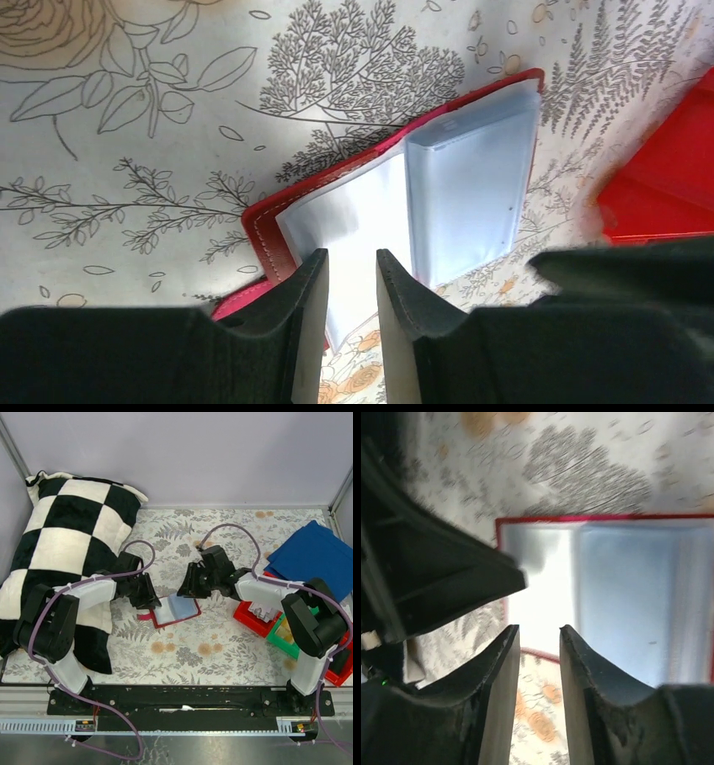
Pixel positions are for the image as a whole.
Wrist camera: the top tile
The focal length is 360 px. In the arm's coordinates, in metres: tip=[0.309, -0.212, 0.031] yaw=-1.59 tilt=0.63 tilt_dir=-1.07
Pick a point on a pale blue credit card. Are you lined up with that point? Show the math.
Pale blue credit card: pixel (471, 194)
Going straight down, the gripper lands at: (336, 233)
Error right in the picture ≈ 0.067 m
Error up in the picture ≈ 0.006 m
Picture right, in the arm's axes = (cos(yaw), sin(yaw)) = (cos(-1.59), sin(-1.59)) = (-0.019, -1.000)
Picture up, in the arm's axes = (-sin(yaw), cos(yaw)) = (1.000, -0.019)
Move = error right × picture right + error up × picture up = 0.067 × (-0.019, -1.000) + 0.006 × (1.000, -0.019) = (0.005, -0.067) m
Target = tip + move = (0.309, -0.212) + (0.005, -0.067) = (0.314, -0.279) m
Distance to move = √(0.005² + (-0.067)²) = 0.067 m
Lined up (within 0.02 m)? 0.067 ≥ 0.02, so no
